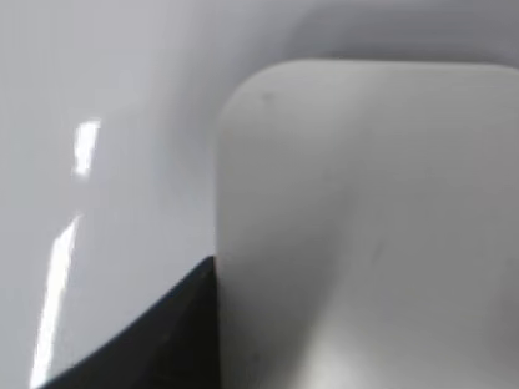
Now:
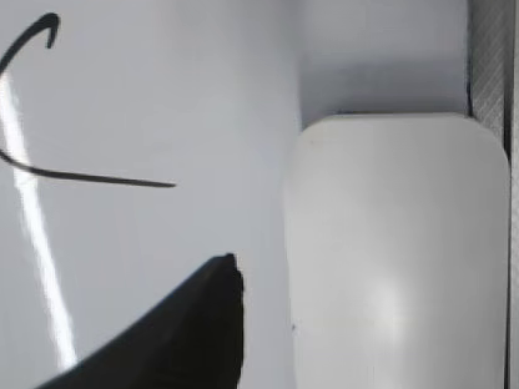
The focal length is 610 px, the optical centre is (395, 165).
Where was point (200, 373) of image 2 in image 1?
on the gripper
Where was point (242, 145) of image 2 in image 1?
out of view
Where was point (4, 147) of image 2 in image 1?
out of view
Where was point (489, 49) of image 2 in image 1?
out of view
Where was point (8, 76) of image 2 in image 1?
out of view
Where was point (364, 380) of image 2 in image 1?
out of view
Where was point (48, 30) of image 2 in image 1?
out of view
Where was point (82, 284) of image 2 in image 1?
out of view
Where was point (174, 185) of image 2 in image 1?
out of view
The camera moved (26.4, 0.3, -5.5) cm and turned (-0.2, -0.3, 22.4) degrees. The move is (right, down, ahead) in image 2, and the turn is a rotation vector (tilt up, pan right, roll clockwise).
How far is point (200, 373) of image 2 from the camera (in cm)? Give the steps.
Match in image 1: it moves with the camera, so can't triangulate
Depth ≈ 9.4 cm
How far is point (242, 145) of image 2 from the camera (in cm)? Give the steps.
Match in image 1: out of view, so can't triangulate
Depth ≈ 19.5 cm
